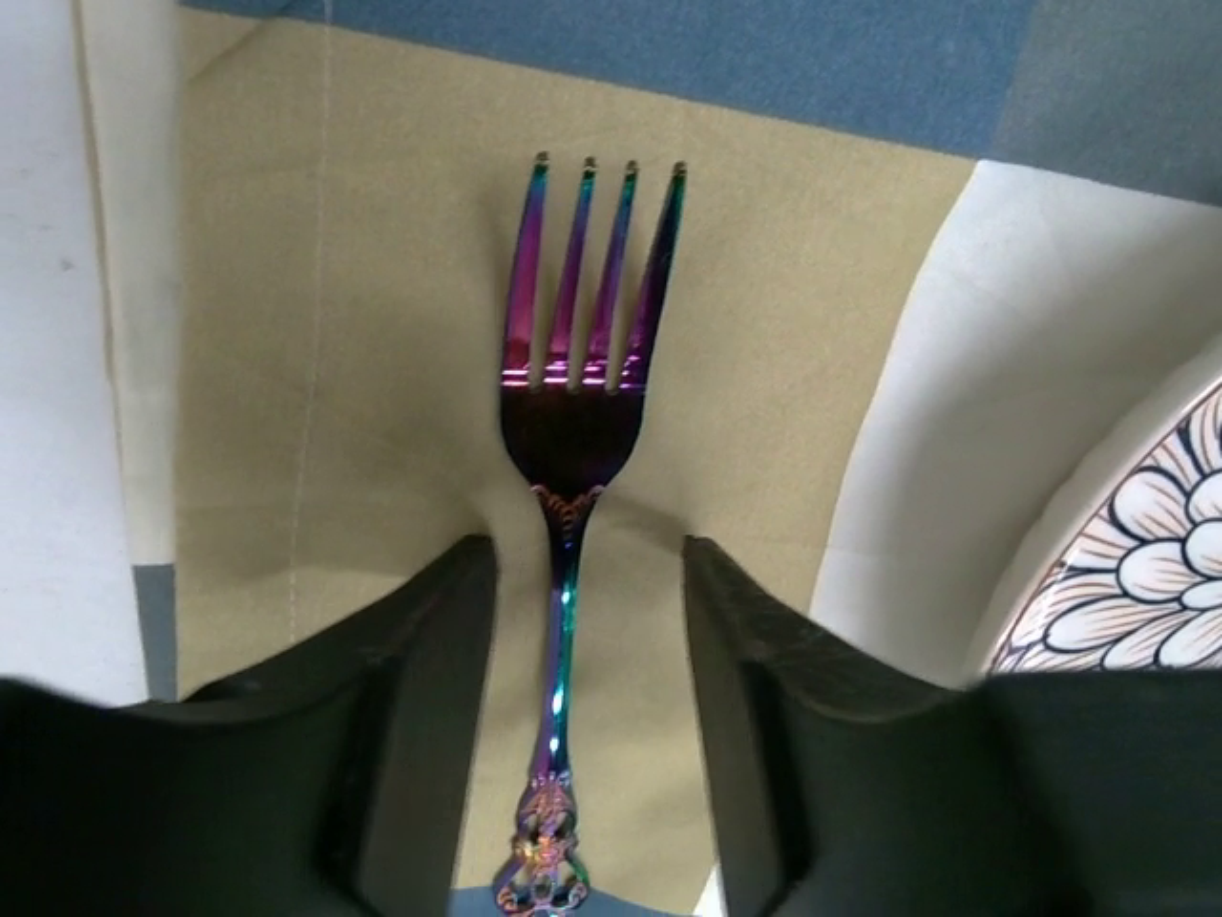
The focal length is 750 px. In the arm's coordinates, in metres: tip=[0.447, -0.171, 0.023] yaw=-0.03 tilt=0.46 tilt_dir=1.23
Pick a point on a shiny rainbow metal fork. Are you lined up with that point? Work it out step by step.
Shiny rainbow metal fork: pixel (569, 421)
Spot straight below the gripper: (587, 550)
Gap right in the picture ≈ -0.002 m
Gap up in the picture ≈ 0.029 m
Picture right, in the arm's axes = (cos(yaw), sin(yaw)) = (cos(-0.03), sin(-0.03)) = (1.000, -0.030)
Picture up, in the arm's axes = (-sin(yaw), cos(yaw)) = (0.030, 1.000)
Move = gap right × picture right + gap up × picture up = -0.002 × (1.000, -0.030) + 0.029 × (0.030, 1.000) = (-0.001, 0.029) m
New position = tip + move = (0.447, -0.171) + (-0.001, 0.029) = (0.446, -0.142) m
Length of the move = √((-0.001)² + 0.029²) = 0.029 m
Lined up (within 0.02 m)? 0.029 ≥ 0.02, so no
